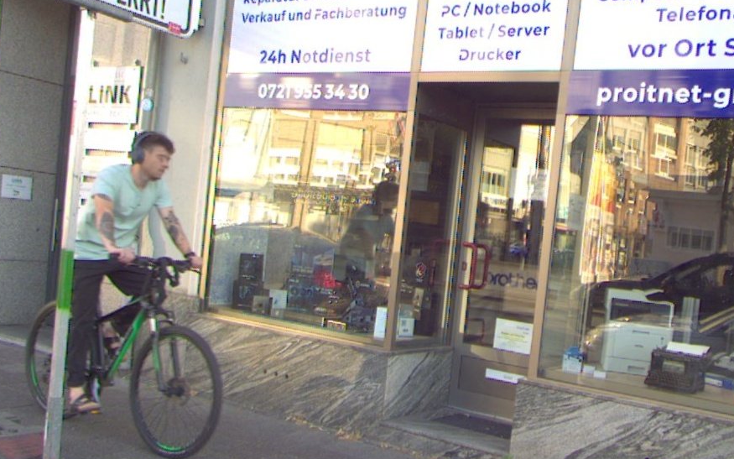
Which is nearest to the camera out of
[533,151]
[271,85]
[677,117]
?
[677,117]

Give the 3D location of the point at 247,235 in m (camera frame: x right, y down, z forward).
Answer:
(-0.96, 0.05, 6.90)

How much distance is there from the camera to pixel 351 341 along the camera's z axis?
5.74 meters

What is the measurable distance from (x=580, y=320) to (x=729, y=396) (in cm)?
109

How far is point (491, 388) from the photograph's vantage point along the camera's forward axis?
19.2ft

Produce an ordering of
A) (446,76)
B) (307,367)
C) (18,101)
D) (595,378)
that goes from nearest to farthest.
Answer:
(595,378)
(446,76)
(307,367)
(18,101)

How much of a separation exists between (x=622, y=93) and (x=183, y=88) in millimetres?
3588

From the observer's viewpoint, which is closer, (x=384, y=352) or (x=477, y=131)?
(x=384, y=352)

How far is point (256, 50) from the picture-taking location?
20.9 ft

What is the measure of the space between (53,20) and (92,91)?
6.07ft

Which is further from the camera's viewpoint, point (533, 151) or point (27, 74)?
point (533, 151)

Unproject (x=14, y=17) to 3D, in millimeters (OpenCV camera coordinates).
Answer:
(-3303, -1917, 8354)

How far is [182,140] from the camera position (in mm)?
6742

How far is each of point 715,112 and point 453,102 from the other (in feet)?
6.61

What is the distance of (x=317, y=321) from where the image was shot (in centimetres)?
626

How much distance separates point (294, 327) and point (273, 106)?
1.56 m

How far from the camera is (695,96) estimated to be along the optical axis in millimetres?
4378

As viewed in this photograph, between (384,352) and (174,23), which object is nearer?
(174,23)

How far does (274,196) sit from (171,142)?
36.1 inches

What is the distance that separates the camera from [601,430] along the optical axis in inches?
177

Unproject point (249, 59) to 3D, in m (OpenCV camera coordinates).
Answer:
(-0.86, -1.21, 6.40)

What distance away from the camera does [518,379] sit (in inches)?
228

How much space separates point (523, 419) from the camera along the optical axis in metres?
5.71
